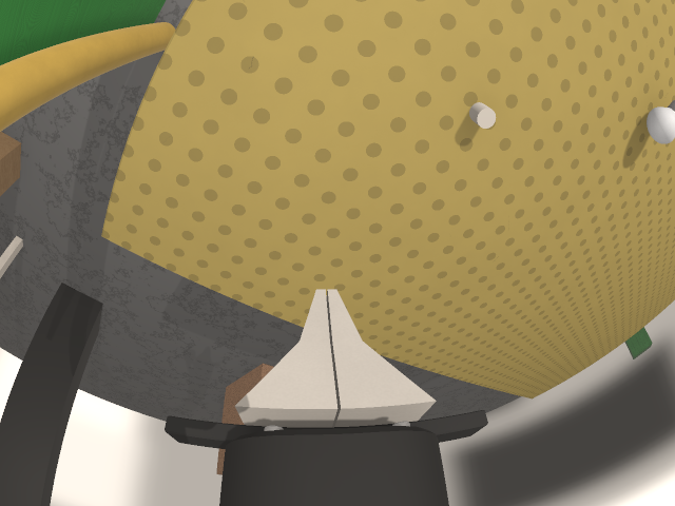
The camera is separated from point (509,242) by 28.5 centimetres.
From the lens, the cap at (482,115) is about 17.9 centimetres away.
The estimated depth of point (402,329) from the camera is 37.7 centimetres.
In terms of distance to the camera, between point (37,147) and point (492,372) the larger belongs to point (37,147).
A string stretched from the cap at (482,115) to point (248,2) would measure 16.5 centimetres.
